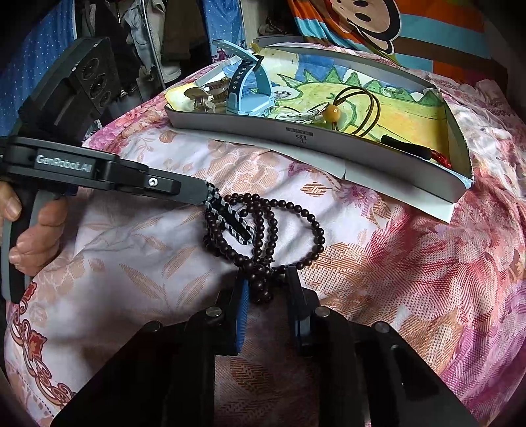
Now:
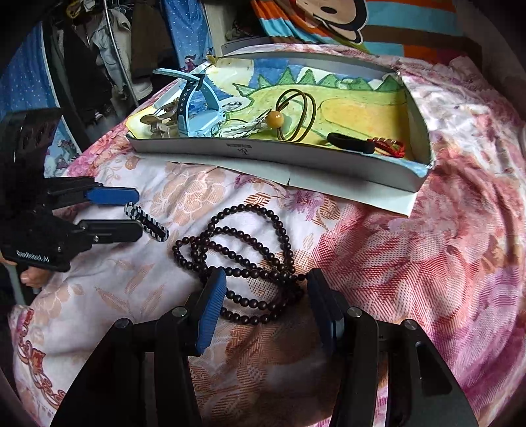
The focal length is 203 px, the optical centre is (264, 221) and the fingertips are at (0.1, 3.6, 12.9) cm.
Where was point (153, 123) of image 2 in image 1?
[197, 98]
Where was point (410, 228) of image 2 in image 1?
[454, 234]
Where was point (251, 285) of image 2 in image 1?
[305, 277]
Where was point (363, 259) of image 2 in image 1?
[418, 256]
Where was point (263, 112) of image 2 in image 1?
[316, 105]
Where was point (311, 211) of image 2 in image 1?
[366, 207]
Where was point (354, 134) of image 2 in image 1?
[403, 140]
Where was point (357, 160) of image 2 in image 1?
[413, 164]
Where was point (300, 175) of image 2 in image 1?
[354, 170]
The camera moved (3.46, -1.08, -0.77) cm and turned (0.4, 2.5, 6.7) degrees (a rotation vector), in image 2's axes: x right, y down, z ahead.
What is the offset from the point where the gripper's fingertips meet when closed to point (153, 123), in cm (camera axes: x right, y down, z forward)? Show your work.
Same point in image 1: (197, 98)
Lens distortion: too large to triangulate
Depth by eye ≈ 20.1 cm
Right of the camera ≈ -13.8 cm
Down from the camera ≈ -12.1 cm
From the fingertips = (right, down, depth) − fingertips = (-13.8, -12.1, 20.1) − (0.1, 3.6, 12.9) = (-13.9, -15.7, 7.2) cm
If I closed now, would that point be between the fingertips? no
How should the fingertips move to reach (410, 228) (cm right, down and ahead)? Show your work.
Same point in image 1: (454, 234)
Lens distortion: too large to triangulate
Depth by eye ≈ 11.1 cm
Right of the camera ≈ 10.0 cm
Down from the camera ≈ 0.5 cm
From the fingertips = (right, down, depth) − fingertips = (10.0, 0.5, 11.1) − (0.1, 3.6, 12.9) = (9.9, -3.1, -1.8) cm
If I closed now, would that point be between the fingertips? no
